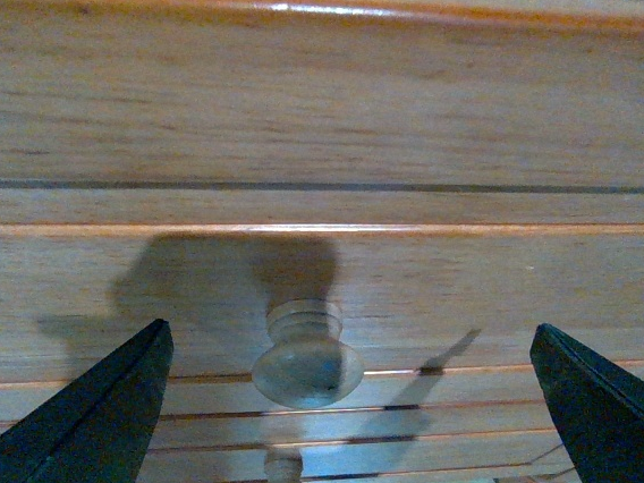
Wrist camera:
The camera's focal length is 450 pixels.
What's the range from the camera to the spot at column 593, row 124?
71 millimetres

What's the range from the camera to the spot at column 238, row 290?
97 millimetres

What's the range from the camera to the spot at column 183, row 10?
53 millimetres

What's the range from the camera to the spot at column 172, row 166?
70 millimetres

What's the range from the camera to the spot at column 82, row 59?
56 millimetres

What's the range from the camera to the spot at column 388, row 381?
144 millimetres

